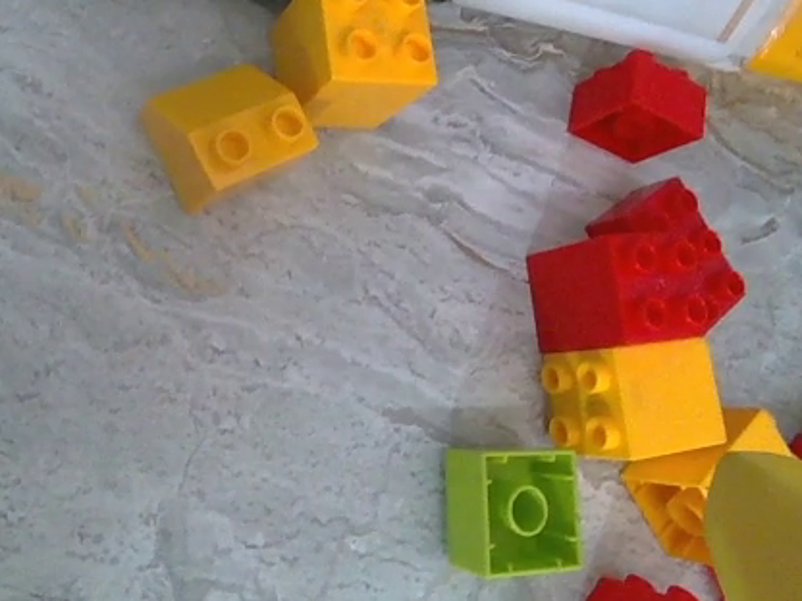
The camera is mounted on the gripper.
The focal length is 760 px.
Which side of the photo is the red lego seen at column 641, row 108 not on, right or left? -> left
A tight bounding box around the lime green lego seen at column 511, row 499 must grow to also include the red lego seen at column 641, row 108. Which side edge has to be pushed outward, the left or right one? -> right
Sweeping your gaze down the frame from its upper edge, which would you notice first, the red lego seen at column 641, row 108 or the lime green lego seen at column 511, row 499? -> the red lego
